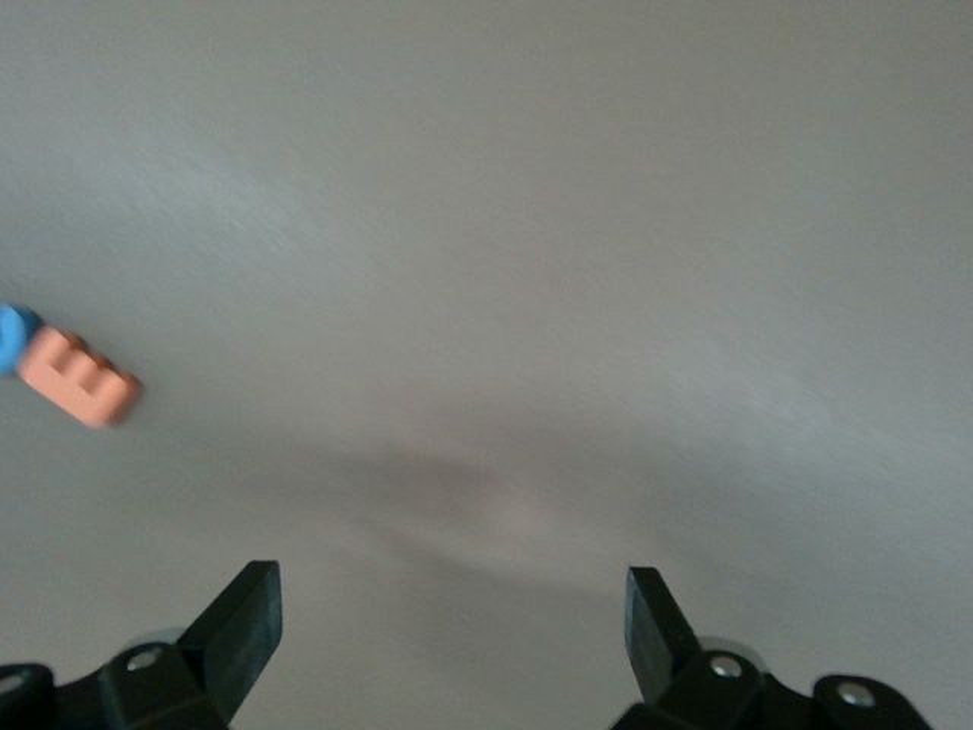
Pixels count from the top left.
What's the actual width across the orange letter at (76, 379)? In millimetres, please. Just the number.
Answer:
20
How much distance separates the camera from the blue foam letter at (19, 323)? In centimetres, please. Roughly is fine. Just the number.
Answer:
19
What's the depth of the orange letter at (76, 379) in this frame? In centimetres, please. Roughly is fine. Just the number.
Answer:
20
